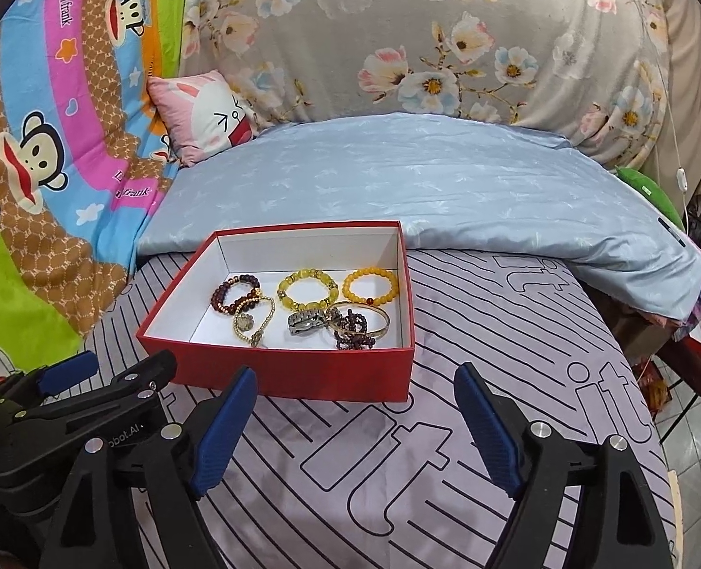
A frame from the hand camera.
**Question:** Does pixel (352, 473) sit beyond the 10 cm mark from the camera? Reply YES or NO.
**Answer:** YES

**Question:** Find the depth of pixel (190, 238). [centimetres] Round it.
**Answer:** Depth: 41 cm.

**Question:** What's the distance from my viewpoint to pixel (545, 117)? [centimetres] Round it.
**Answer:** Looks like 81 cm.

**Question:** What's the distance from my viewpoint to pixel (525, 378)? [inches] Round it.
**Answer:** About 9 in.

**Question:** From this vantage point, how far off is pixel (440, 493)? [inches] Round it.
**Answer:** Around 6 in.

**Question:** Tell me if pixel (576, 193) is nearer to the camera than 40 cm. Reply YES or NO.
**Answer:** NO

